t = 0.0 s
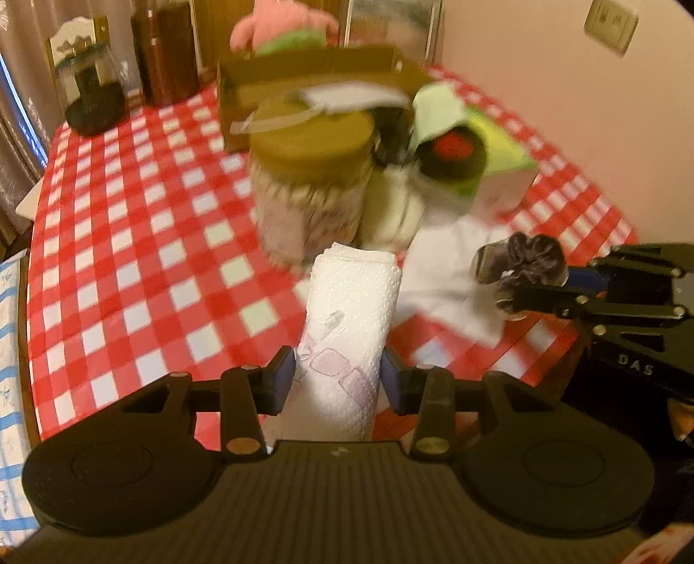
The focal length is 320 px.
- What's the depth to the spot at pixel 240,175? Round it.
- 38 centimeters.
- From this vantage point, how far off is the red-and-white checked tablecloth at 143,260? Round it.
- 30 centimeters.
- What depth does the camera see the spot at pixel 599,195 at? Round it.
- 42 centimeters.
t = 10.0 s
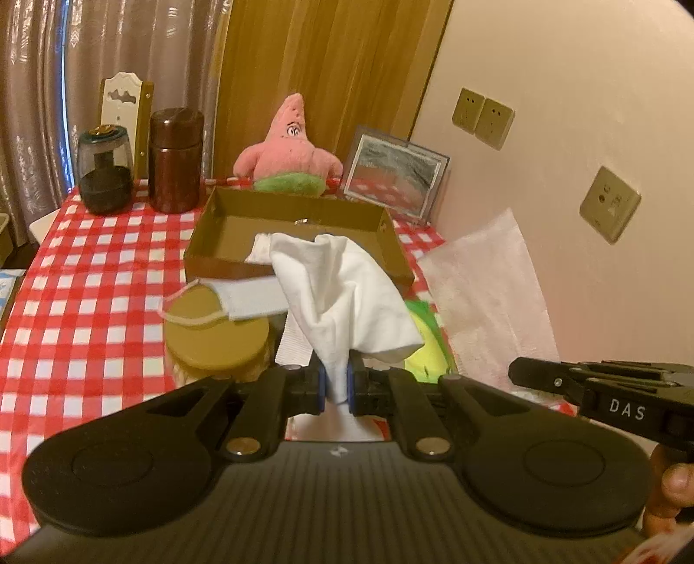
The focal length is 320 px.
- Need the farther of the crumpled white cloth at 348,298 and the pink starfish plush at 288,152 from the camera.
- The pink starfish plush.
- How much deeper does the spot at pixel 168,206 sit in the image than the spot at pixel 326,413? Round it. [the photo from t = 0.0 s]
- 21 centimeters.
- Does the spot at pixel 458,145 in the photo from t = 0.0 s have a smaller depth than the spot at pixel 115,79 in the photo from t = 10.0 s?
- Yes.
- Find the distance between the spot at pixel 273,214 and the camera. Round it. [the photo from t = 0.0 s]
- 25 centimeters.
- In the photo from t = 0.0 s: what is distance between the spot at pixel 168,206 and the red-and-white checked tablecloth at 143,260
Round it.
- 8 centimeters.
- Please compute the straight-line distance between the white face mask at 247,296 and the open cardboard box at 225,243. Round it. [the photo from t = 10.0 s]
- 29 centimeters.
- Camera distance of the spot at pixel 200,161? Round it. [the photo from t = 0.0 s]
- 39 centimeters.
